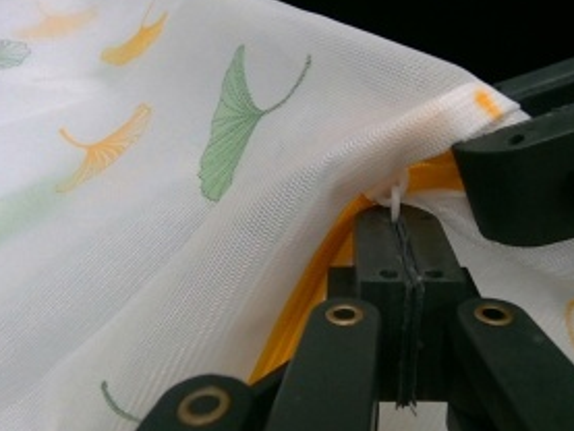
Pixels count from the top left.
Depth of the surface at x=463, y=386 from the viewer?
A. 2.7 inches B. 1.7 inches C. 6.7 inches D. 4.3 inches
A

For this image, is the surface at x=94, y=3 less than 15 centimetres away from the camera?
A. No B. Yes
A

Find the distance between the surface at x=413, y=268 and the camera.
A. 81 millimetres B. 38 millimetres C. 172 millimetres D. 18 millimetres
A

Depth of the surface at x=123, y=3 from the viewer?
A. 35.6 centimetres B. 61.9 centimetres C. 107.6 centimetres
A

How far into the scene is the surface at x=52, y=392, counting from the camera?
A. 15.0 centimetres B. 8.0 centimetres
A

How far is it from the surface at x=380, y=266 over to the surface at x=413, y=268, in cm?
0.6 centimetres

